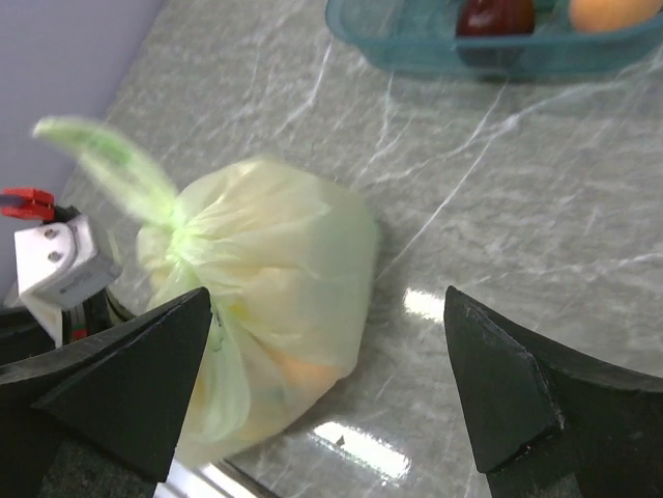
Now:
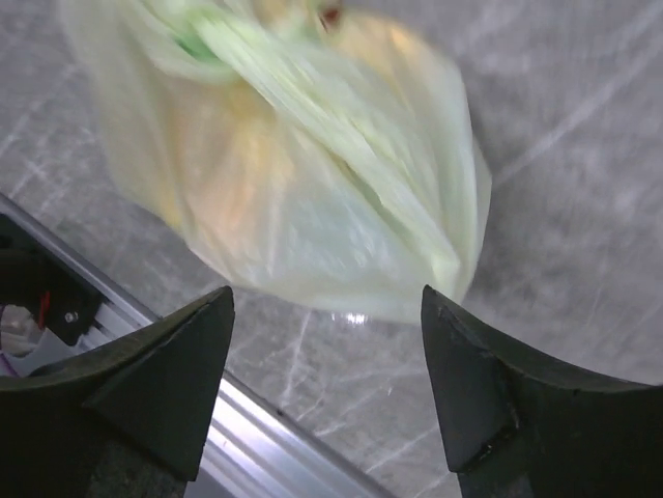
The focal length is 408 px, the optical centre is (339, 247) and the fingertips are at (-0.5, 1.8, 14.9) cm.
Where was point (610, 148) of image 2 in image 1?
[475, 212]
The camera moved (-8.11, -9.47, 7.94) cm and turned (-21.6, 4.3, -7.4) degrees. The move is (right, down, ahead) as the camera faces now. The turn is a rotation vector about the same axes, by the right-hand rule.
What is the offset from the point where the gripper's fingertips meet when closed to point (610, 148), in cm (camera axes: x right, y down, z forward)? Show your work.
Same point in image 1: (475, 212)
Lens distortion: small
Corrected for the turn = (475, 212) rotated by (21.6, -4.3, 7.4) degrees = (468, 65)
Disparity in x = 468 − 610 = -142 px
Pixels from centre = 468 − 339 = 129 px
Depth = (focal length × move right − pixels from centre × move ahead) ÷ disparity = (408 × (-8.11) − 129 × 7.94) ÷ (-142) = (-3308.88 − 1024.26) ÷ (-142) = -4333.14 ÷ (-142) = 30.5 cm
Right of the camera ≈ 20.5 cm
Down from the camera ≈ -7.4 cm
Offset = (right, down, depth) − fingertips = (20.5, -7.4, 30.5) − (-0.5, 1.8, 14.9) = (21.0, -9.2, 15.6) cm
If I closed now, would that point be between the fingertips? no
